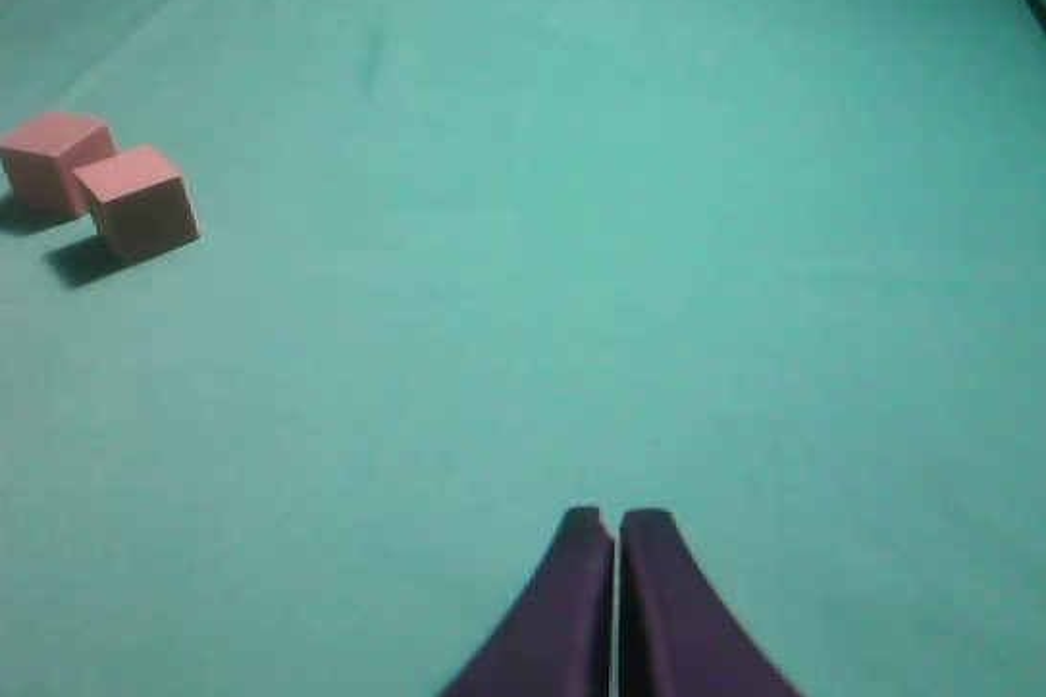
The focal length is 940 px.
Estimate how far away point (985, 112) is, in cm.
47.4
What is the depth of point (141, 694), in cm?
22.4
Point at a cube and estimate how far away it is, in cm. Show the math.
Pixel: (43, 153)
Edges: (37, 206), (67, 114)
Size in pixels = √((67 - 37)² + (206 - 114)²) = 97 px
True size ≈ 3.9 cm
Distance = focal length × true size / size in pixels = 940 × 3.9 / 97 = 37.8 cm
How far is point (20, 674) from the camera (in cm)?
22.8
